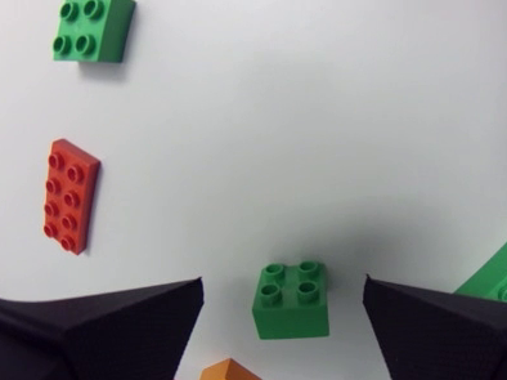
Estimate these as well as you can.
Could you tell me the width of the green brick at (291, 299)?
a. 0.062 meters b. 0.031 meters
b
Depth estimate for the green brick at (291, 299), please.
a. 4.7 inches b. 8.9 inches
a
